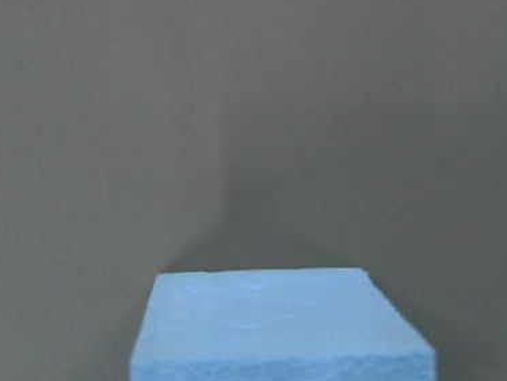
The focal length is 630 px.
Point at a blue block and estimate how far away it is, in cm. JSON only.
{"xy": [307, 347], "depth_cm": 12.8}
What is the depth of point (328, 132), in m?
0.19
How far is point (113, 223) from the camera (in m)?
0.19
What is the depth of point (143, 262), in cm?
18.9
